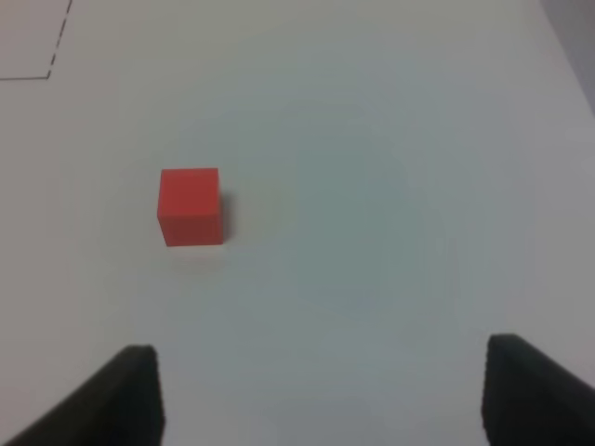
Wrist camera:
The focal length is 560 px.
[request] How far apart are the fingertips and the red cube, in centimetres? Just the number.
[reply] 27.5
